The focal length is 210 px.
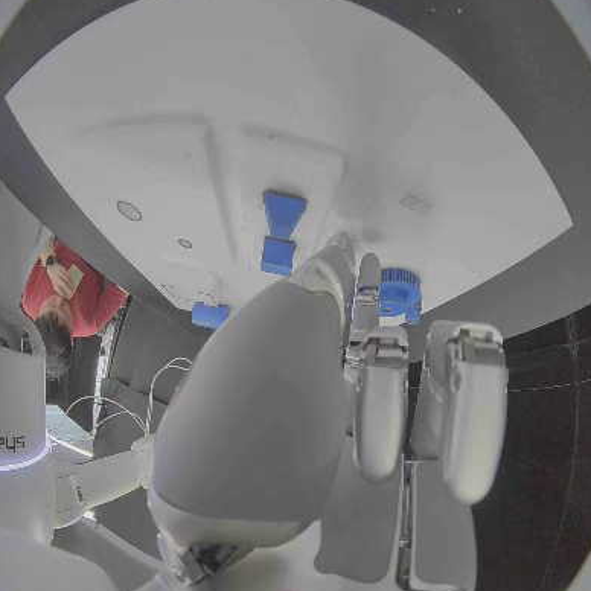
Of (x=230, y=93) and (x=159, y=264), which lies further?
(x=159, y=264)

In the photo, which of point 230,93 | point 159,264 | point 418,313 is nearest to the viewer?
point 230,93

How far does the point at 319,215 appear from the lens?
0.369 ft

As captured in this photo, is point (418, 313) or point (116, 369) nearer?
point (418, 313)

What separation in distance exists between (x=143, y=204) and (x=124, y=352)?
6.338ft

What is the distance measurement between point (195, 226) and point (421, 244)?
0.155 metres

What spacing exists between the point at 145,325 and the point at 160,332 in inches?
7.27

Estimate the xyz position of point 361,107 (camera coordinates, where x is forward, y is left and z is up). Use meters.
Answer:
(0.068, -0.026, 0.059)

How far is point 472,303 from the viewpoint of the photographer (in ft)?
0.550

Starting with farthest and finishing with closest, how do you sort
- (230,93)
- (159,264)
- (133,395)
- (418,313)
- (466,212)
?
(133,395) > (159,264) > (418,313) > (466,212) > (230,93)

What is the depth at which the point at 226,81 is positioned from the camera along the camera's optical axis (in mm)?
64

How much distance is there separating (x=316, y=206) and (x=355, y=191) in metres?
0.022

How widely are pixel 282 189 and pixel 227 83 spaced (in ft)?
0.158

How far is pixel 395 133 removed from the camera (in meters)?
0.072

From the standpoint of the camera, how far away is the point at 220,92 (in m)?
0.067

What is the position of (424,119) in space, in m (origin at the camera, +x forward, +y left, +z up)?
(0.064, -0.052, 0.057)

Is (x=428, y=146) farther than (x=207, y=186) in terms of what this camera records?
No

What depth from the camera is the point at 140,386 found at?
1265mm

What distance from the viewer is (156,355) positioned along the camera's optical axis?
52.56 inches

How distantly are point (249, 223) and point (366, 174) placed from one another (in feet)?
0.236

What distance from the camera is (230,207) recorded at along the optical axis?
126mm

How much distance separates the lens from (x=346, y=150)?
0.084 meters

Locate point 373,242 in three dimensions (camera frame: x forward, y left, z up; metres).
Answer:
(0.131, -0.052, 0.028)
